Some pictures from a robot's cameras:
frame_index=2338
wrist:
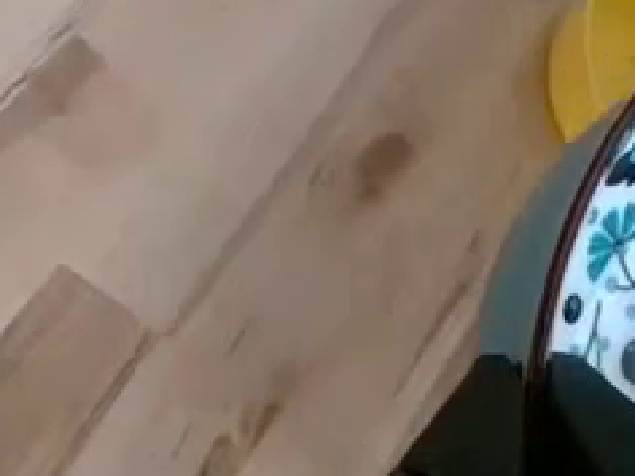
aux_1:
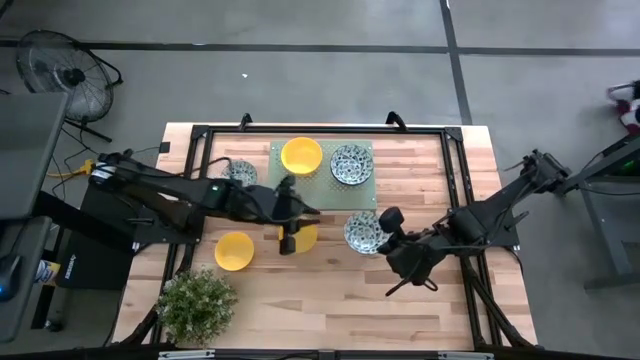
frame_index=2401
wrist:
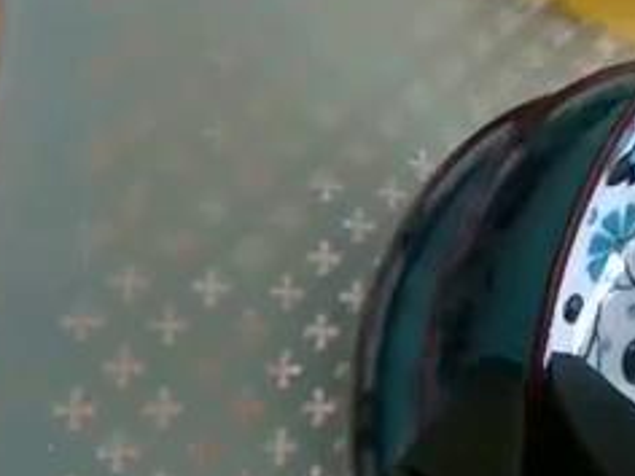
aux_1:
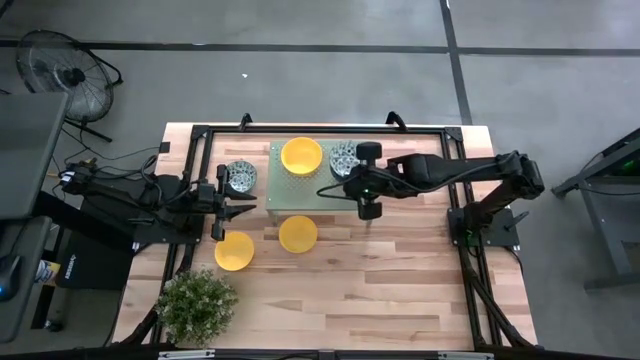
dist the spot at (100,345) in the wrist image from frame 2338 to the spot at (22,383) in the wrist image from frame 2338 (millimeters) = 26
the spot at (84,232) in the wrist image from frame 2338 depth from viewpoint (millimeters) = 303
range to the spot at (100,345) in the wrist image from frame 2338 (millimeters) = 299
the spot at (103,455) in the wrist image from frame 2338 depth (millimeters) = 294
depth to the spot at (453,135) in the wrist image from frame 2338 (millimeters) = 354
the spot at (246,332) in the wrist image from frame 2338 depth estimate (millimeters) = 315
